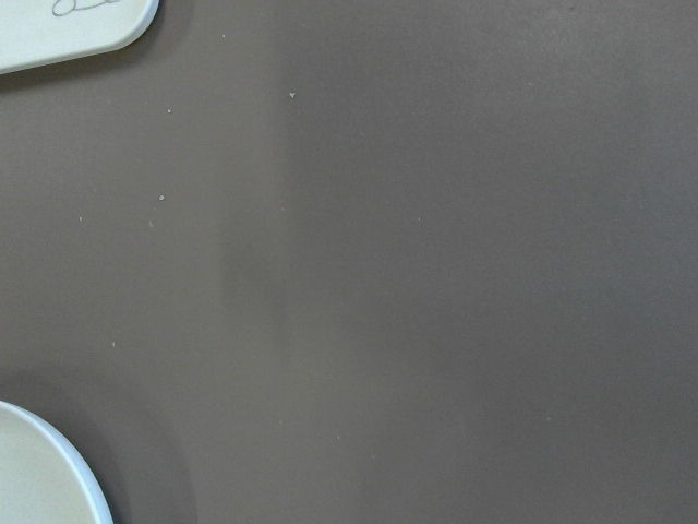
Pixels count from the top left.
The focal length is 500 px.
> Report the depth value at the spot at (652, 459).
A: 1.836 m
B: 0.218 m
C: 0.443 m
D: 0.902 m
B
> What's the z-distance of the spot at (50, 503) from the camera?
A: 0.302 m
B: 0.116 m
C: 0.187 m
A
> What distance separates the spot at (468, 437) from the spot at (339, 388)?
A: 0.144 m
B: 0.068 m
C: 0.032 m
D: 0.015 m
B
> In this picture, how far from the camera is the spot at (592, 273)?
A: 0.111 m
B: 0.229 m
B
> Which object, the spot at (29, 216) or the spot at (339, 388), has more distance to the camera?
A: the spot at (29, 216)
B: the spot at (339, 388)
A
